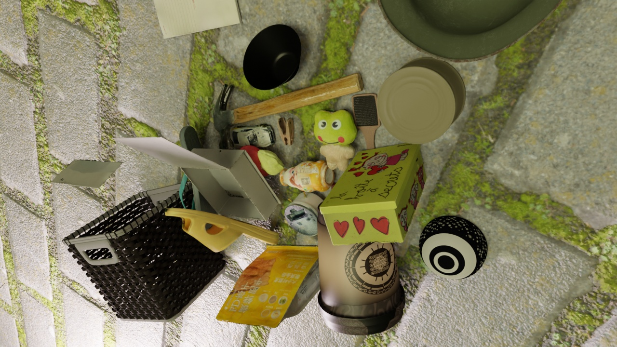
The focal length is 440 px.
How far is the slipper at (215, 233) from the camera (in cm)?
95.7
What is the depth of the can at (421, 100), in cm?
71.5
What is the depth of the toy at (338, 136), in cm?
83.2
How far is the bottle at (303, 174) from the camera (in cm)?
88.9
